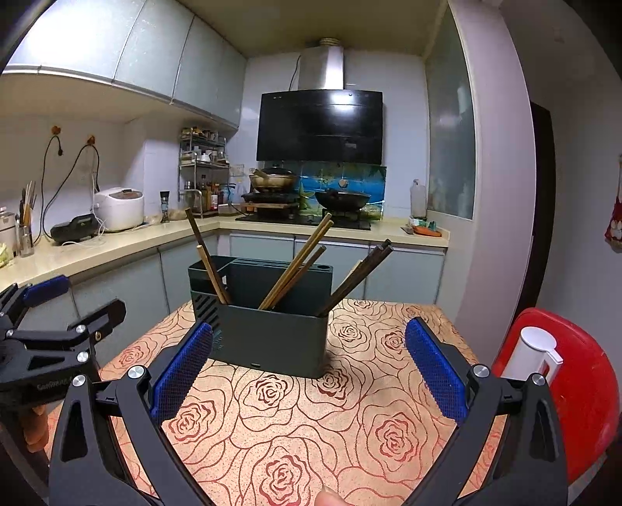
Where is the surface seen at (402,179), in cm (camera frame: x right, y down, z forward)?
(64.1, -51.7, 149.1)

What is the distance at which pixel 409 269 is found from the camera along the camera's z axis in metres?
1.08

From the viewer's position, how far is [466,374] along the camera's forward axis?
6.4cm

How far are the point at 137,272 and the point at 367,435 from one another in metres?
0.88

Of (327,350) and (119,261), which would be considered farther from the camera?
(119,261)

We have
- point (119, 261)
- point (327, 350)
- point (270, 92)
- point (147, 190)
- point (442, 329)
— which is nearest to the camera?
point (327, 350)

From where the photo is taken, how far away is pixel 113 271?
60.4 cm

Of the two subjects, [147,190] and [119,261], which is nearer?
[119,261]

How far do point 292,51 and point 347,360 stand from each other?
2039 millimetres

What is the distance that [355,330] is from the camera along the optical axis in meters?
0.47

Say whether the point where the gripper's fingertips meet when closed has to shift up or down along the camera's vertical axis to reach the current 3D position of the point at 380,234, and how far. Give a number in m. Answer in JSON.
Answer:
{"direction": "up", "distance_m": 0.134}

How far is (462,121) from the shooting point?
0.78 meters

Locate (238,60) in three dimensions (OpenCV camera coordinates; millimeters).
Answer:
(-555, -1530, 1361)

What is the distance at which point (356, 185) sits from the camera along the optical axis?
157.0 cm

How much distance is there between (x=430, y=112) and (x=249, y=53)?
4.808 feet

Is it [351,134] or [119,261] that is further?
[351,134]

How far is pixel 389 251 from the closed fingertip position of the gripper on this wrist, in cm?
15.2

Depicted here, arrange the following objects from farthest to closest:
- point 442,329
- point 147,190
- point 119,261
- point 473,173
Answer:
point 147,190 → point 473,173 → point 119,261 → point 442,329

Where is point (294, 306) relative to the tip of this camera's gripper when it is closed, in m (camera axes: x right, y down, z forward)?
(-0.023, 0.040, 0.223)

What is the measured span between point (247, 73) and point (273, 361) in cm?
206.6

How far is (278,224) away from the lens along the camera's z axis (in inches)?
48.20

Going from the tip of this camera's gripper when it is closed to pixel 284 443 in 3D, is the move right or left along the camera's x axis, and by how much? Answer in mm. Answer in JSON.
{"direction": "left", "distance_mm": 30}

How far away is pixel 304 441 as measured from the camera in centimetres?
22.1

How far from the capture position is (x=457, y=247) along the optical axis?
0.89 meters

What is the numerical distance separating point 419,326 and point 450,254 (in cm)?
105.4

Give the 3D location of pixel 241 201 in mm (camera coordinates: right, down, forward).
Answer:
(-488, -392, 1662)

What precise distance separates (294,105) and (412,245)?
1.18 m
